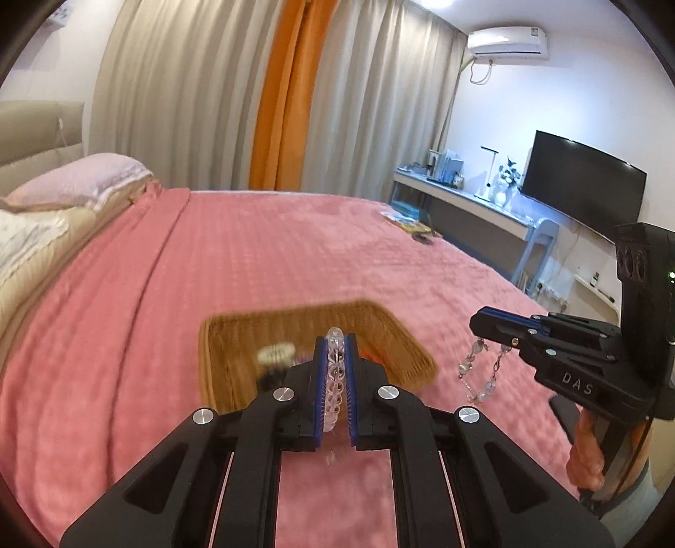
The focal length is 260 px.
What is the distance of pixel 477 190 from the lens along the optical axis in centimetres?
194.0

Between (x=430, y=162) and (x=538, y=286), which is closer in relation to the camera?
(x=538, y=286)

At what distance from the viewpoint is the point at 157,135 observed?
1.314 metres

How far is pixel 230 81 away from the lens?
4.357 ft

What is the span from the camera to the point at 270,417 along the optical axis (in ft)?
0.226

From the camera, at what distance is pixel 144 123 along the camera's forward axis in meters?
1.218

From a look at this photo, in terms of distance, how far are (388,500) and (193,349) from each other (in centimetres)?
32.8

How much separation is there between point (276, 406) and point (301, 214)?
0.987 meters

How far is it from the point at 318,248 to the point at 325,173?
147.4 centimetres

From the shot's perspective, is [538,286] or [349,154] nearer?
[538,286]

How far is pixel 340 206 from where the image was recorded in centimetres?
124.9

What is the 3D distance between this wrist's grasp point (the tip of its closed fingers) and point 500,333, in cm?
11.0

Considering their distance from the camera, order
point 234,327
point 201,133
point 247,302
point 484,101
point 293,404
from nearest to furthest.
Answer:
point 293,404
point 234,327
point 247,302
point 201,133
point 484,101

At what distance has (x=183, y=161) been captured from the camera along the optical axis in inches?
58.84

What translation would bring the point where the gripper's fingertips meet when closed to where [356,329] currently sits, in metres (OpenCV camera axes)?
(0.032, 0.050, 0.298)

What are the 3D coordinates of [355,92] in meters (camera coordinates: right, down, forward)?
(0.151, -1.524, 1.724)

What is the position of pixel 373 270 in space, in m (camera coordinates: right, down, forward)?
(0.094, -0.023, 0.672)

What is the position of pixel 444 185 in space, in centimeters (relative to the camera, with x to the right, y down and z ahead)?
(89.2, -78.2, 193.0)

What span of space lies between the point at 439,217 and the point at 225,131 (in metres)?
1.939

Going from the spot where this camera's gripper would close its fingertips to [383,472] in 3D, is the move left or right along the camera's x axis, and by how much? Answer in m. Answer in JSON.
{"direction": "right", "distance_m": 0.052}

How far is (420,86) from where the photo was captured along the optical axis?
1.840 meters

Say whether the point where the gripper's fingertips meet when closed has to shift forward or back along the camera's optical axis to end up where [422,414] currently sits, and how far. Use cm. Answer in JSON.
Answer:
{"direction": "back", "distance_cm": 6.1}

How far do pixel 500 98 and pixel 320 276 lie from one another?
7.592 ft

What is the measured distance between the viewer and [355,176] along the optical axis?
2.112 meters

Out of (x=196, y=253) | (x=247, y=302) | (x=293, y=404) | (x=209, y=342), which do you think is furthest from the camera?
(x=196, y=253)

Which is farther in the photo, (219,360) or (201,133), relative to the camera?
(201,133)

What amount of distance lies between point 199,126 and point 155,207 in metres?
1.037
